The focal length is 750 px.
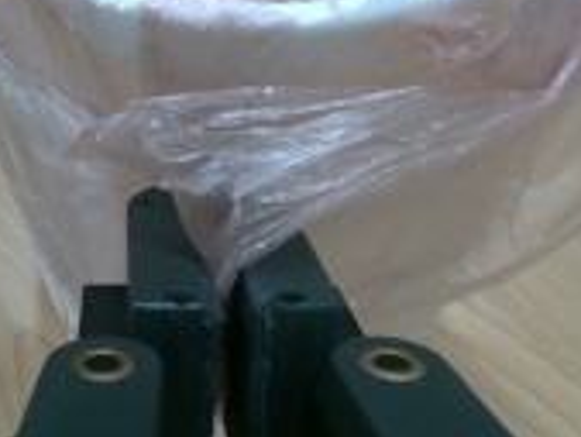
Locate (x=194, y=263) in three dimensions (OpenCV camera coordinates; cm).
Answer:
(-1.2, 0.5, 8.9)

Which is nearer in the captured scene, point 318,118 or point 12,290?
point 318,118

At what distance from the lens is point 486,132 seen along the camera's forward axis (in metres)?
0.100

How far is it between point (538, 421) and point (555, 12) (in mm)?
169

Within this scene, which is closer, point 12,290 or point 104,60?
point 104,60

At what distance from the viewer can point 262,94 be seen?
9.2 centimetres

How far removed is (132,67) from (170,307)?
31 millimetres

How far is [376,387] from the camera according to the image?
70 mm

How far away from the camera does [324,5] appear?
0.283 feet

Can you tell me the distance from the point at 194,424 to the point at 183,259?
1.9 centimetres

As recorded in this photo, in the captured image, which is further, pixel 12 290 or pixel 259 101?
pixel 12 290

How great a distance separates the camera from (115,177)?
102 mm

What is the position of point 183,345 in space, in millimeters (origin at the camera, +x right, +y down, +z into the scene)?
(-12, 14, 81)

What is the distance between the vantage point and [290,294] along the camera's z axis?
0.084 m

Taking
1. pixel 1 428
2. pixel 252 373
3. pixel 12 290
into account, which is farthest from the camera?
pixel 12 290

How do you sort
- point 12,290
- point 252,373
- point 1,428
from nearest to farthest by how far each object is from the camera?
point 252,373 < point 1,428 < point 12,290

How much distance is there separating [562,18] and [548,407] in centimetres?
16.9

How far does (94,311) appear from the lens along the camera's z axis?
0.284 ft

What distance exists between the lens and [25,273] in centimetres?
23.9

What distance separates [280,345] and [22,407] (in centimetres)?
15.6

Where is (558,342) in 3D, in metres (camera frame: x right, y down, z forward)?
(0.081, 0.038, 0.254)

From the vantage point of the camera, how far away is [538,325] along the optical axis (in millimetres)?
258
